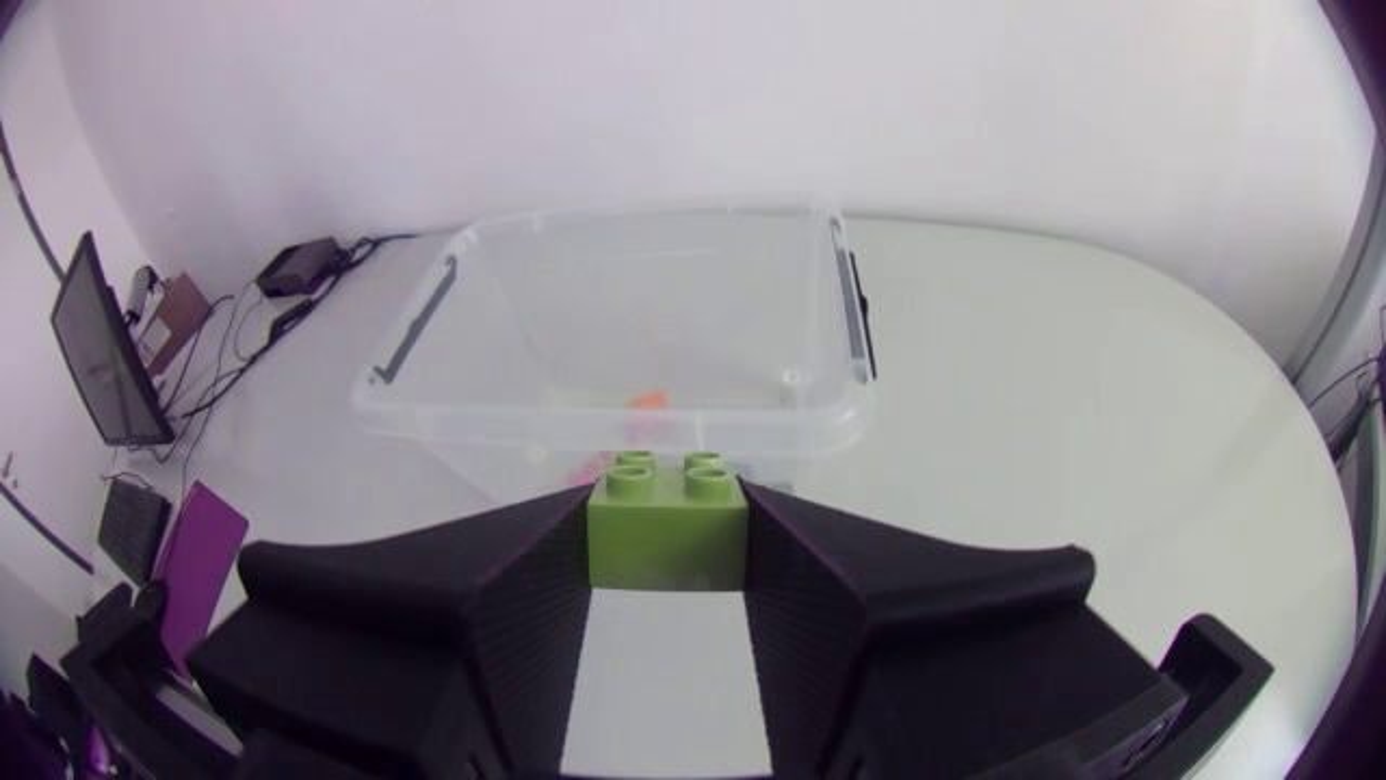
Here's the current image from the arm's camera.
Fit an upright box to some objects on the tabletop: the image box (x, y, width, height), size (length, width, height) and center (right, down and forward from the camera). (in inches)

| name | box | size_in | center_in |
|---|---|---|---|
| clear plastic storage box | [353, 199, 522, 304] | [11.3, 8.0, 7.0] | [-1.7, 0.0, 13.0] |

